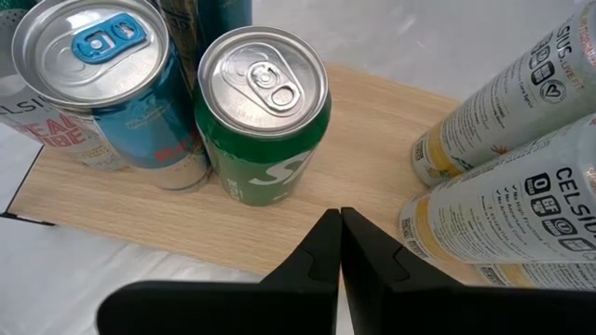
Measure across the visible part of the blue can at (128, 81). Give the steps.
True size ≈ 4.8 cm
Opposite edges: (90, 129), (168, 32)
Size in the image = sqrt((168 - 90)^2 + (129 - 32)^2) = 124 px
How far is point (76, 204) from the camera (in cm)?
21.2
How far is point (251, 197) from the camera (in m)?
0.201
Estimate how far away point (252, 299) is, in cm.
3.5
